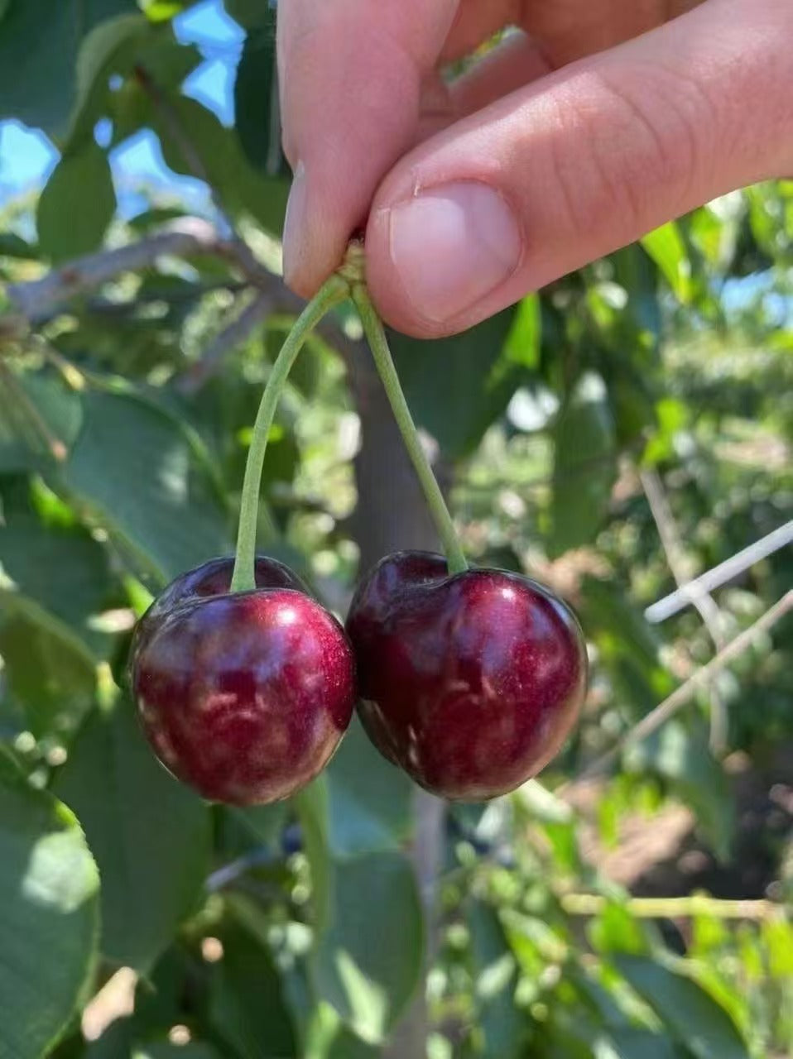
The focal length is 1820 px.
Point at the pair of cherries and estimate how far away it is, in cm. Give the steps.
Location: (388, 660)
Edges: (131, 679), (585, 673)
Size in the image = √((585 - 131)² + (679 - 673)²) = 454 px
Physical size ≈ 5.4 cm
Distance from the camera = focal length · physical size / size in the image = 1820 · 5.4 / 454 = 21.6 cm
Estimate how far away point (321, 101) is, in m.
0.249
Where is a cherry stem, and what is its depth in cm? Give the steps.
Location: (266, 424)
Edges: (231, 589), (336, 275)
Size in the image = √((336 - 231)² + (589 - 275)²) = 331 px
Physical size ≈ 3.9 cm
Distance from the camera = focal length · physical size / size in the image = 1820 · 3.9 / 331 = 21.4 cm
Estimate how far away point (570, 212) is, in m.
0.237
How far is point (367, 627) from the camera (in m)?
0.229
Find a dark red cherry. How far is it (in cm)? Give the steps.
Location: (465, 673)
Edges: (372, 571), (546, 764)
Size in the image = √((546 - 372)² + (764 - 571)²) = 260 px
Physical size ≈ 3.1 cm
Distance from the camera = focal length · physical size / size in the image = 1820 · 3.1 / 260 = 21.7 cm
